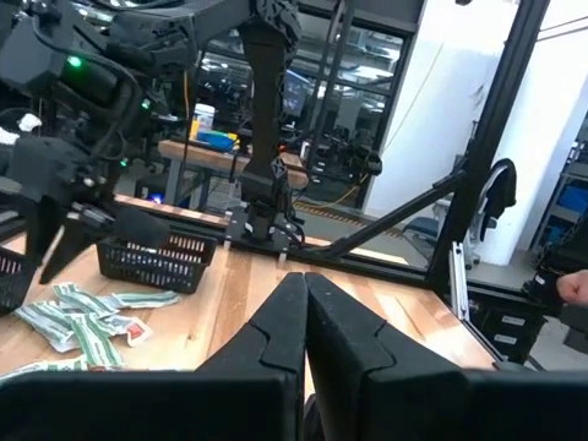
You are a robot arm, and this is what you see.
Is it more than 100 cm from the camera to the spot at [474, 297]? no
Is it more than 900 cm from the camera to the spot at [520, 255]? no
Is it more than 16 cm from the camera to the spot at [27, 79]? yes
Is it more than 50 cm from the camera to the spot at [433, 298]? yes
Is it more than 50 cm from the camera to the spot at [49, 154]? no
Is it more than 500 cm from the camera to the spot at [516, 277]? no
